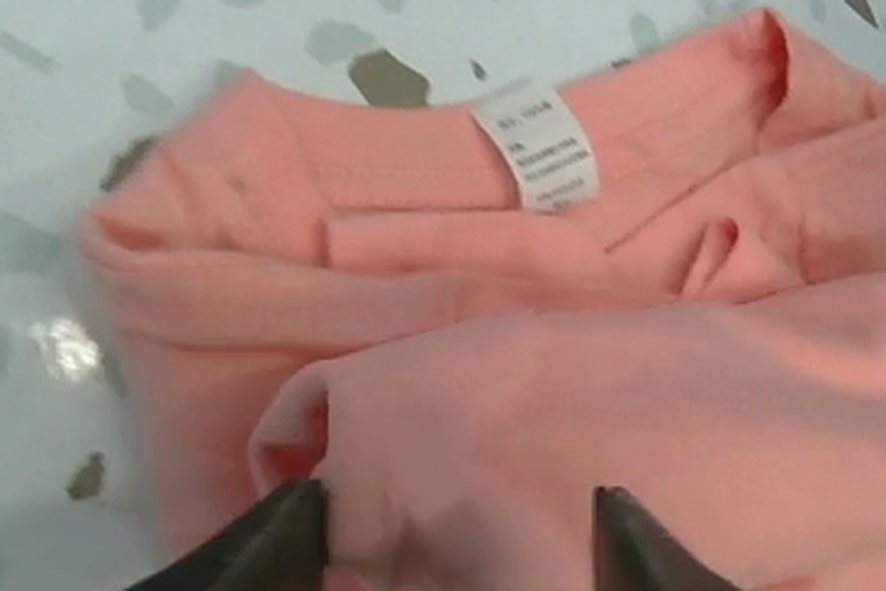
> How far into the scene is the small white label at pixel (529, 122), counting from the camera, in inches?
~9.6 inches
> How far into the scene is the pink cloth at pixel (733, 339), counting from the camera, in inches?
~8.4 inches
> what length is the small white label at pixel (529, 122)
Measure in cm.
~3.4 centimeters
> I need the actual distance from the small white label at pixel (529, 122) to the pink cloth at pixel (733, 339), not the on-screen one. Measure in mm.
~78 millimeters
